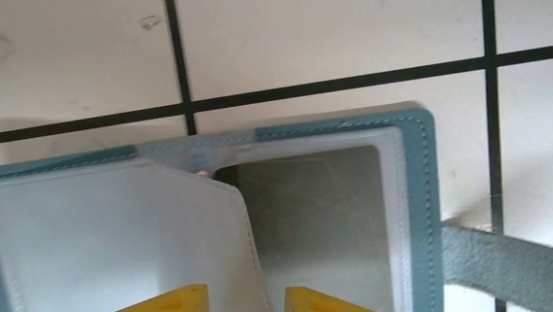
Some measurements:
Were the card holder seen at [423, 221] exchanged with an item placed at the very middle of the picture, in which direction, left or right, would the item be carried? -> Right.
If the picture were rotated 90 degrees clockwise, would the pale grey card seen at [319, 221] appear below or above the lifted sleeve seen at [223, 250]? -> Below.
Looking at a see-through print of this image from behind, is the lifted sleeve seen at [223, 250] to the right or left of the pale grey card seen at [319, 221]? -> Right.
